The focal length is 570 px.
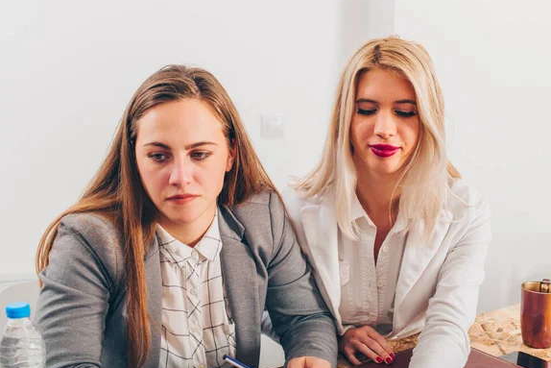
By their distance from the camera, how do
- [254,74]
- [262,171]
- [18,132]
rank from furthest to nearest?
[254,74]
[18,132]
[262,171]

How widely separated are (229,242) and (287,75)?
4.56 feet

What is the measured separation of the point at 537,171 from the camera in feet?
6.86

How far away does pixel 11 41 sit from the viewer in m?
1.86

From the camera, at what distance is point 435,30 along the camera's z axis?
2120 millimetres

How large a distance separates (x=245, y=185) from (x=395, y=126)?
330mm

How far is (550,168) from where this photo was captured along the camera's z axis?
2.07m

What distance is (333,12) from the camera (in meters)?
2.44

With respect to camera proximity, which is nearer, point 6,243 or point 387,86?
point 387,86

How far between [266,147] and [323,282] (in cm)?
124

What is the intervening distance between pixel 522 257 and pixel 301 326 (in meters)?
1.33

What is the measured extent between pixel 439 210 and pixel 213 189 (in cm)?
51

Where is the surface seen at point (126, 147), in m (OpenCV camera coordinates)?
(-0.27, -0.07, 1.03)

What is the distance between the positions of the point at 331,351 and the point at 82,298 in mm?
479

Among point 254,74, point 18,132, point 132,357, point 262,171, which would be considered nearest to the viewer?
point 132,357

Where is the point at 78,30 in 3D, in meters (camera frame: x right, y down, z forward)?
(-0.68, -0.53, 1.96)

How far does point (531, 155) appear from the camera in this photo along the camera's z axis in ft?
6.87

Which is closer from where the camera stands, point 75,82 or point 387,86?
point 387,86

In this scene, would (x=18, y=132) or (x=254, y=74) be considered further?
(x=254, y=74)

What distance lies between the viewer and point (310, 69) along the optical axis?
2427 millimetres

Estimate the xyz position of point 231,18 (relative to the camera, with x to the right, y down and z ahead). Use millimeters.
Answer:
(-171, -646, 2220)

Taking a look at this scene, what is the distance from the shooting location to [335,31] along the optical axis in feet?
8.07

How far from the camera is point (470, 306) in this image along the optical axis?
117cm
